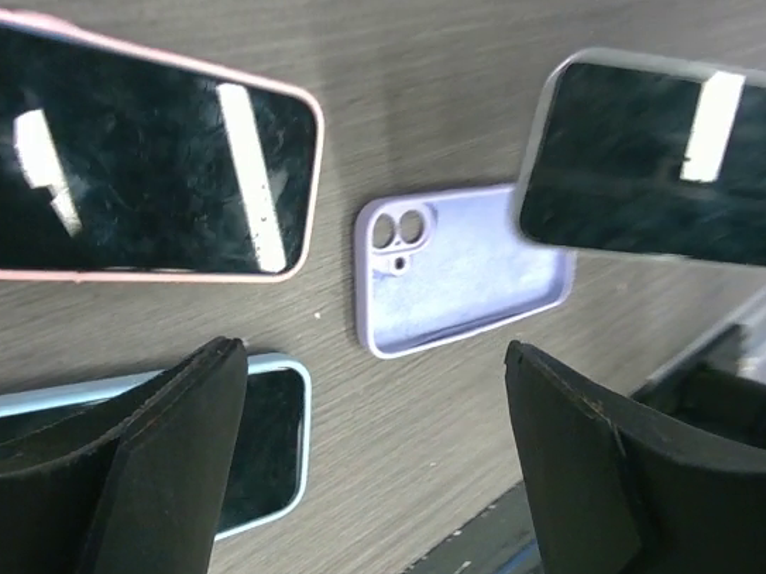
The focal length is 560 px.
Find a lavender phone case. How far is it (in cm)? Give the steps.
Location: (471, 278)
Opposite edges: (454, 191), (471, 334)
Size in pixels = √((471 − 454)² + (334 − 191)²) = 144 px
Actual size ≈ 7.8 cm
Depth = focal length × actual size / size in pixels = 560 × 7.8 / 144 = 30.3 cm
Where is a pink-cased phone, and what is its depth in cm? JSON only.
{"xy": [33, 21], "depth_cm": 15.7}
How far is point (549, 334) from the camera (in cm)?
35.8
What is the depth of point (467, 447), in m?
0.33
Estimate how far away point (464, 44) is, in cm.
26.7
